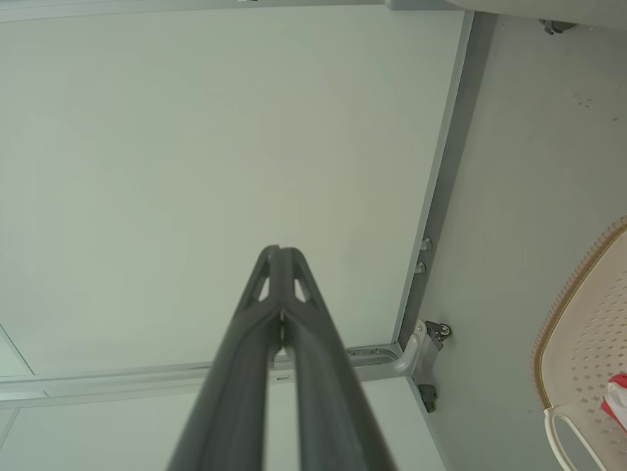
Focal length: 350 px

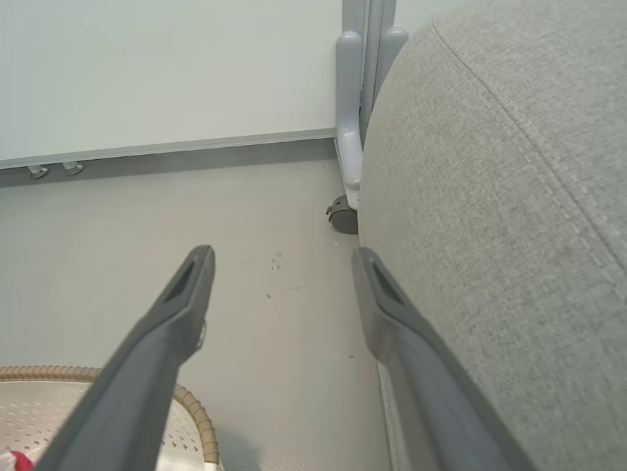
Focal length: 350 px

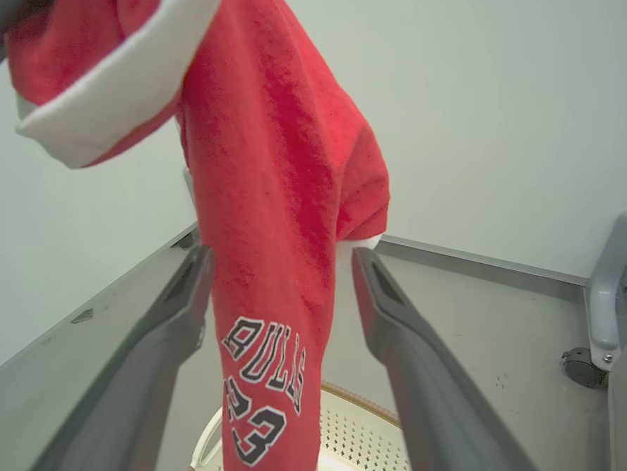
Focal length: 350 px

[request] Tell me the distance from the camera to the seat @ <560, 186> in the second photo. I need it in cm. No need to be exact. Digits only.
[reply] 15
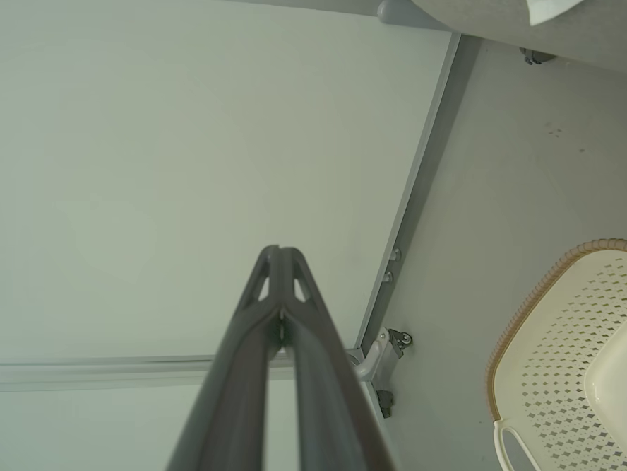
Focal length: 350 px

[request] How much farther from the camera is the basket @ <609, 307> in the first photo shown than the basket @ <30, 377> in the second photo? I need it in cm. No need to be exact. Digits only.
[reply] 18
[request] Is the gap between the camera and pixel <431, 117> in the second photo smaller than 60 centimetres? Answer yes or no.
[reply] yes
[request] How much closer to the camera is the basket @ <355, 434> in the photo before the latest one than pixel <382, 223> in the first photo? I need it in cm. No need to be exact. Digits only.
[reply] 46
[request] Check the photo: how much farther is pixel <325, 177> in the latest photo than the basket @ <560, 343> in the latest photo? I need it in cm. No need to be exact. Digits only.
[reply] 38
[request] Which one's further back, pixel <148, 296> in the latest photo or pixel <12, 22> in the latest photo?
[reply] pixel <148, 296> in the latest photo
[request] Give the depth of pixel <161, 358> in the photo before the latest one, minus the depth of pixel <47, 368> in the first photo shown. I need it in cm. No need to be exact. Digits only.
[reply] -97
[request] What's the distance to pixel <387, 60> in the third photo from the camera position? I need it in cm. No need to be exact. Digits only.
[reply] 70
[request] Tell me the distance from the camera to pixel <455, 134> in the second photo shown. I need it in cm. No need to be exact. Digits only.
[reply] 21
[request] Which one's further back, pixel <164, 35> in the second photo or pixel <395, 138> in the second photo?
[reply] pixel <164, 35> in the second photo
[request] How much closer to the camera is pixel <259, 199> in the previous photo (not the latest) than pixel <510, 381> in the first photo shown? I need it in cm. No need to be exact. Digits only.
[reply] 66
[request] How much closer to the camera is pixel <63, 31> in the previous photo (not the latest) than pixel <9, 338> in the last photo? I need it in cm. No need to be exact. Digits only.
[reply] 81
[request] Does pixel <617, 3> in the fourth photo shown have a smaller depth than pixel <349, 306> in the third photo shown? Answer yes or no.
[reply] yes
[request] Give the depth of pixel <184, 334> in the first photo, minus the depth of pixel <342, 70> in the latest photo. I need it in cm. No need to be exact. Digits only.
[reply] 33
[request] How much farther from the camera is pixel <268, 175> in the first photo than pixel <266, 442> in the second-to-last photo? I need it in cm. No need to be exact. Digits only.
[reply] 69
